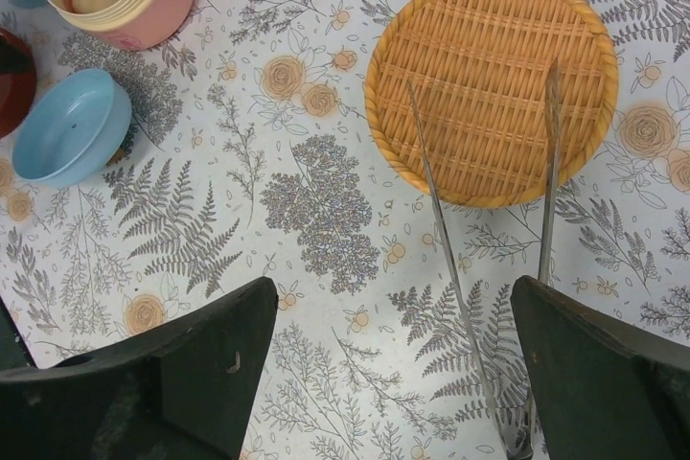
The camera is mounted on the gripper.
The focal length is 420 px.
Operator: For someone being photographed and looking back at this camera, is the orange woven plate at 471,48 on their right or left?
Robot: Left.
Operator: Is a leftward sweep from the image centre the one that risks meeting the orange woven plate at 471,48?
Robot: No.
